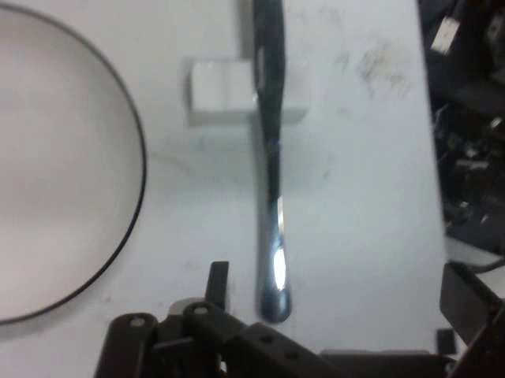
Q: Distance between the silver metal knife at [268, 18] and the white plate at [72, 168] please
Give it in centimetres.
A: 14.2
